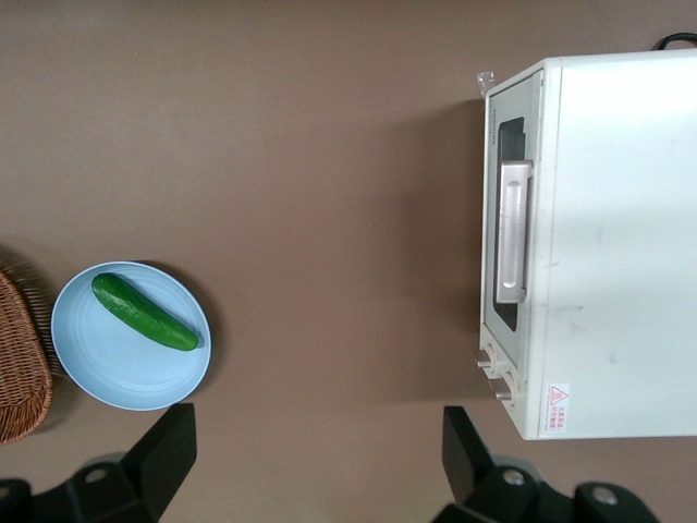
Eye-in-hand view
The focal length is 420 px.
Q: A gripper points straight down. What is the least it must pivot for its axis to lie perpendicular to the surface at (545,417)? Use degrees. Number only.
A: 2
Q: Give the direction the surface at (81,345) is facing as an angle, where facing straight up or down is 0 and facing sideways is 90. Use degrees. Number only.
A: 22
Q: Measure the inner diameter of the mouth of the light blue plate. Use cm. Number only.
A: 21.2
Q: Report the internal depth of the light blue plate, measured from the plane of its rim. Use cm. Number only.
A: 1.8
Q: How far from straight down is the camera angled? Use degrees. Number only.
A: 13
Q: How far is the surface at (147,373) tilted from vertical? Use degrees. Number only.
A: 87
